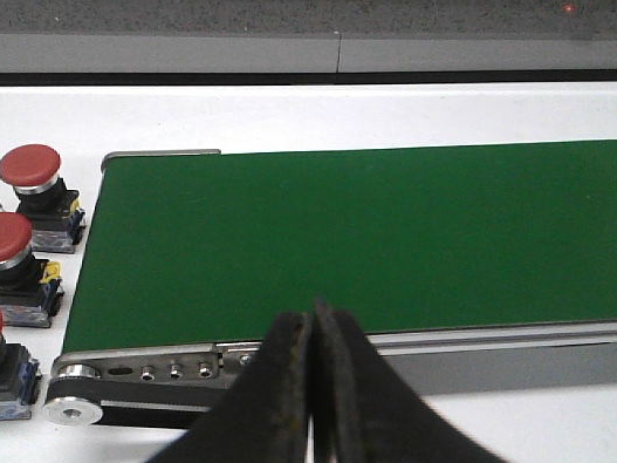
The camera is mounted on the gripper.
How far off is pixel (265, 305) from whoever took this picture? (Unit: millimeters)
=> Roughly 312 mm.
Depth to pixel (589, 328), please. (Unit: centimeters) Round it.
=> Roughly 31 cm.
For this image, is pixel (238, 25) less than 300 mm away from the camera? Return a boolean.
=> False
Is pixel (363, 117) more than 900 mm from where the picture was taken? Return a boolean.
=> False
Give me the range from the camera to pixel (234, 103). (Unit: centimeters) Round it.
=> Roughly 55 cm.
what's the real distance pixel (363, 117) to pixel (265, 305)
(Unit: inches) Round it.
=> Roughly 11 in.
